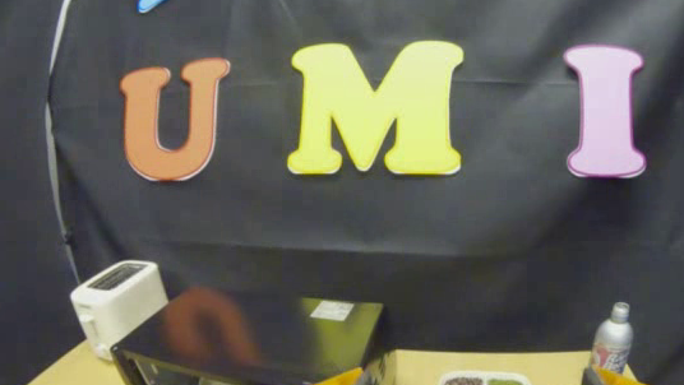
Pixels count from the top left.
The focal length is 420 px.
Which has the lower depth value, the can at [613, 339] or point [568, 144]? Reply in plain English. From the camera's viewpoint, the closer of the can at [613, 339] and point [568, 144] is the can at [613, 339].
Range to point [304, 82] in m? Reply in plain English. The picture puts point [304, 82] at a depth of 0.770 m.
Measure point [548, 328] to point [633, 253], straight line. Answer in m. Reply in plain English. Straight-line distance, point [548, 328] to point [633, 253]: 0.246 m.
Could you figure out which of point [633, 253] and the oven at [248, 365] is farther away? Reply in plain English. Between point [633, 253] and the oven at [248, 365], the one lying at greater depth is point [633, 253].
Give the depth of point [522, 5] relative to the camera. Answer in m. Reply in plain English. Along the camera's viewing axis, point [522, 5] is 0.645 m out.
